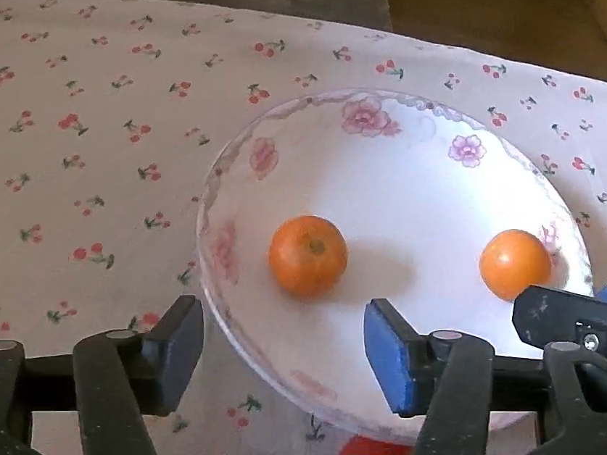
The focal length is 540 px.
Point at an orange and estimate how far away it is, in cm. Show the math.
Location: (307, 250)
Opposite edges: (290, 219), (326, 291)
Span in the image = sqrt((326 - 290)^2 + (291 - 219)^2) = 80 px
Real span: about 3.4 cm
Depth = focal length * real span / span in the image = 540 * 3.4 / 80 = 22.9 cm
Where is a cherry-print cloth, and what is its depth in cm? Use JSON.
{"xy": [12, 177], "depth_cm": 25.0}
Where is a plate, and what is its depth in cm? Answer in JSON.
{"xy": [411, 177], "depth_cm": 28.2}
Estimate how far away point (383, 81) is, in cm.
34.5
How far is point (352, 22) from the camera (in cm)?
40.2
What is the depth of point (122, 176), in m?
0.264
